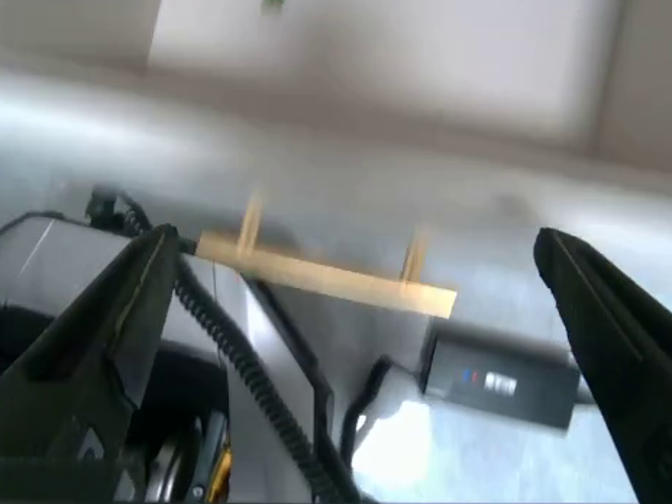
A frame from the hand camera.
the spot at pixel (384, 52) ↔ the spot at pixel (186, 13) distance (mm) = 152
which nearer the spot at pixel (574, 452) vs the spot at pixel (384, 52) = spot at pixel (384, 52)
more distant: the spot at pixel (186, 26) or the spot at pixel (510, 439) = spot at pixel (510, 439)
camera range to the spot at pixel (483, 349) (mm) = 708
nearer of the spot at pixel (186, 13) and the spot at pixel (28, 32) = spot at pixel (28, 32)
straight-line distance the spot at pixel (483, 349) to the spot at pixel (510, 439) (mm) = 145
